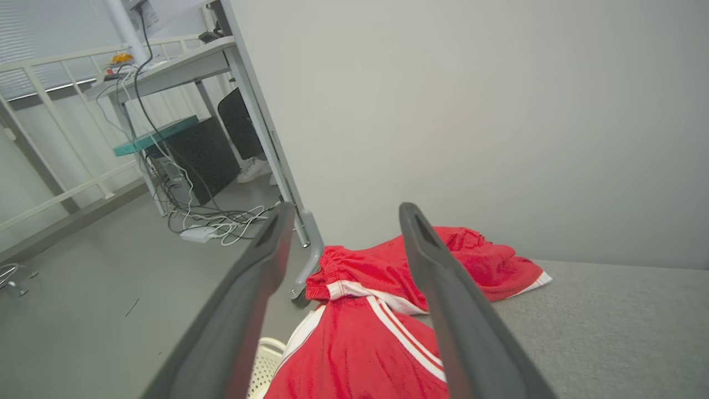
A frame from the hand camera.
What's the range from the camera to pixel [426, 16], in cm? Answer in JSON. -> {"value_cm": 49.1}
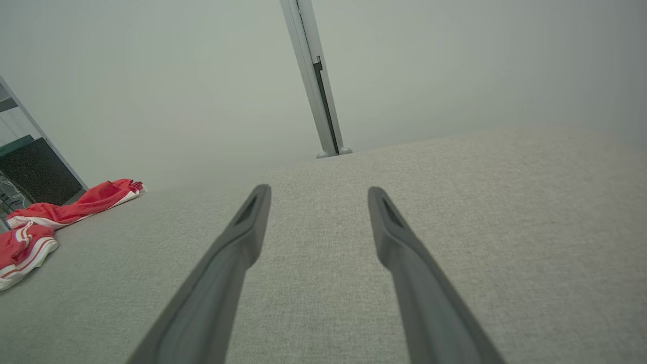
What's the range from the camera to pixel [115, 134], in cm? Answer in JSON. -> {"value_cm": 82.7}
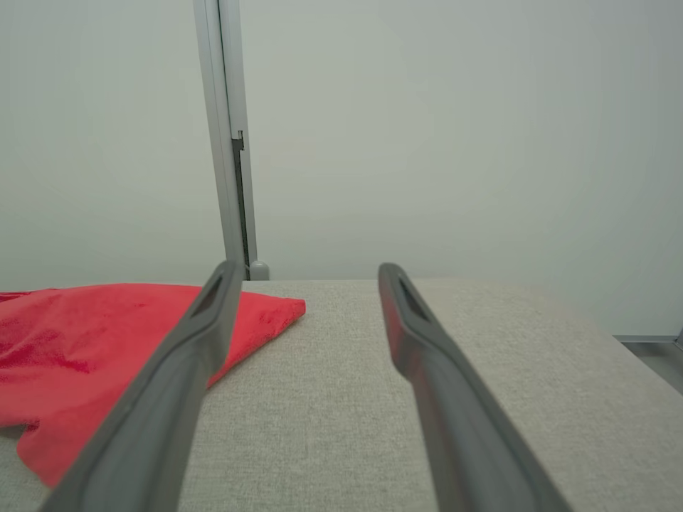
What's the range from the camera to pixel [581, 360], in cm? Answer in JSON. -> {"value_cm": 31.3}
